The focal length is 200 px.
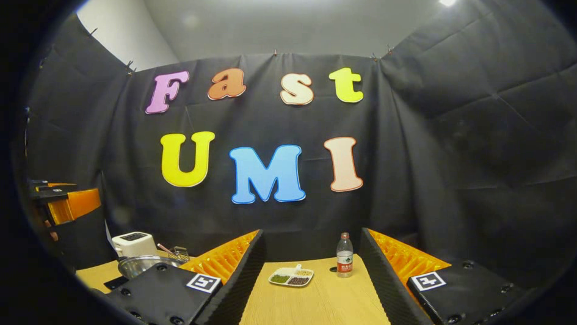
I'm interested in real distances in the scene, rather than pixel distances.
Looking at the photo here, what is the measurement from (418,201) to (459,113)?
1.682 feet

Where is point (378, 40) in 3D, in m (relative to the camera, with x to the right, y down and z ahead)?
(1.082, -1.723, 1.804)

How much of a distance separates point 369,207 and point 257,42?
2.470 meters

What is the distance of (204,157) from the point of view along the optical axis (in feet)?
3.205

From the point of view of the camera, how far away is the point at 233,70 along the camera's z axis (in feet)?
3.684

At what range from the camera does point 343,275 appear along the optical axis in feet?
2.021

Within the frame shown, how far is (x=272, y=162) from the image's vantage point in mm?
973

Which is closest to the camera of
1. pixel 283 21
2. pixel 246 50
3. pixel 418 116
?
pixel 418 116

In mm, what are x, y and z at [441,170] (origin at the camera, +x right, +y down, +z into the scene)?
(681, 53, 689)

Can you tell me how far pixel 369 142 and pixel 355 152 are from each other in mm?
120

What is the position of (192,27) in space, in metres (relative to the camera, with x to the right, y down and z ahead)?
(-1.312, -1.863, 1.684)

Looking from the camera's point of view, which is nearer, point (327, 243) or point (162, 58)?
point (327, 243)

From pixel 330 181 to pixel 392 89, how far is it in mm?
795

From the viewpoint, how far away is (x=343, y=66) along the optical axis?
116.2 centimetres

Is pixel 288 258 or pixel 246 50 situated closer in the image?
pixel 288 258

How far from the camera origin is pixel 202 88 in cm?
106.9

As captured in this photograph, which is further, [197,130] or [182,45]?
[182,45]

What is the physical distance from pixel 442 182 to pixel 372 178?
383mm

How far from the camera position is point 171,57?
205.9cm

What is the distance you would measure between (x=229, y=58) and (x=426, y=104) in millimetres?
1267

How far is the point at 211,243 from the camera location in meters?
0.887

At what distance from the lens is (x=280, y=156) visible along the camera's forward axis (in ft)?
3.225

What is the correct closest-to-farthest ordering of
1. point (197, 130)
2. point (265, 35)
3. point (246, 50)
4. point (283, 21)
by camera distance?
1. point (197, 130)
2. point (283, 21)
3. point (265, 35)
4. point (246, 50)
